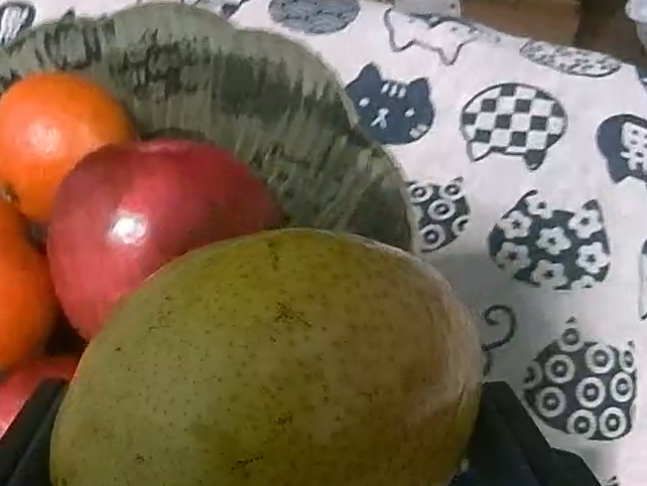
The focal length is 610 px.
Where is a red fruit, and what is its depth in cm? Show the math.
Pixel: (136, 205)
Edge pixels: (51, 269), (236, 158)
Size in pixels = √((236 − 51)² + (269 − 158)²) = 216 px
Real size ≈ 6.2 cm
Distance = focal length × real size / size in pixels = 610 × 6.2 / 216 = 17.5 cm
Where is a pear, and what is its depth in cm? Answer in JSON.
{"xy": [268, 415], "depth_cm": 8.0}
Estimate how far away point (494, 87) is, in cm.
21.9
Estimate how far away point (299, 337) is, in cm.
8.4
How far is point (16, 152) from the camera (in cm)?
20.5
